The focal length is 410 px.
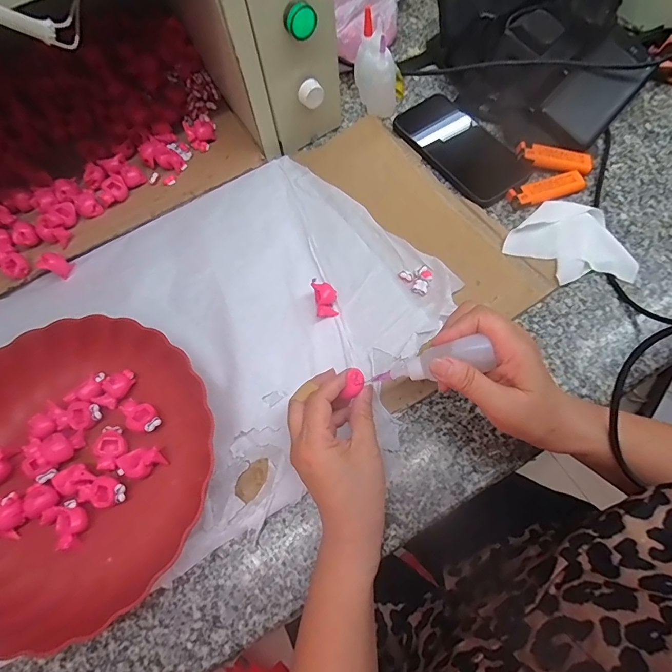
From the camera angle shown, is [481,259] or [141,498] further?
[481,259]

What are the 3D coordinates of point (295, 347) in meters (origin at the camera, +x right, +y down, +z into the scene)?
(-0.038, 0.011, 0.384)

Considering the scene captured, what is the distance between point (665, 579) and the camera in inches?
8.13

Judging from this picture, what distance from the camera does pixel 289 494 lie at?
34.2 centimetres

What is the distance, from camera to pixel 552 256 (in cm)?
40.8

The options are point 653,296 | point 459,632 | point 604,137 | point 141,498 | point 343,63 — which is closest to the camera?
point 459,632

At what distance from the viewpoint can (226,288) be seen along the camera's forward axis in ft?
1.333

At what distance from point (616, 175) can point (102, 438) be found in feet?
1.933

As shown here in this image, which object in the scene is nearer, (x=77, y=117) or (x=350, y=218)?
(x=350, y=218)

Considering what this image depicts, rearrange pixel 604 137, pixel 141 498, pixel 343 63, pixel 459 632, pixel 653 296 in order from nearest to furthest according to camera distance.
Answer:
1. pixel 459 632
2. pixel 141 498
3. pixel 653 296
4. pixel 604 137
5. pixel 343 63

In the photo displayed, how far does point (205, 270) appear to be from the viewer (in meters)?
0.417

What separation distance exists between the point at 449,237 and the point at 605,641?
34.1cm

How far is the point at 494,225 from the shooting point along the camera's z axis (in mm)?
435

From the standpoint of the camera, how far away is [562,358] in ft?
1.243

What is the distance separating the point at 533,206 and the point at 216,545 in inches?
17.86

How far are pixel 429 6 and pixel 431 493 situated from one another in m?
0.670

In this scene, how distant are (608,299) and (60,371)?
0.531 meters

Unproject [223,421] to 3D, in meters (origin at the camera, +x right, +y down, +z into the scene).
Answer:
(-0.099, 0.075, 0.357)

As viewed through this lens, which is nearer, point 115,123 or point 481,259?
point 481,259

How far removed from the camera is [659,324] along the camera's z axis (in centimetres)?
37.8

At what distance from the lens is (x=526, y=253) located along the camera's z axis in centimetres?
41.4

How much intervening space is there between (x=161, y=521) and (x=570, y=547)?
302 mm

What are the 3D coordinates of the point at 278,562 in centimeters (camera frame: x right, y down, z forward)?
(-4.6, 18.2, 32.6)
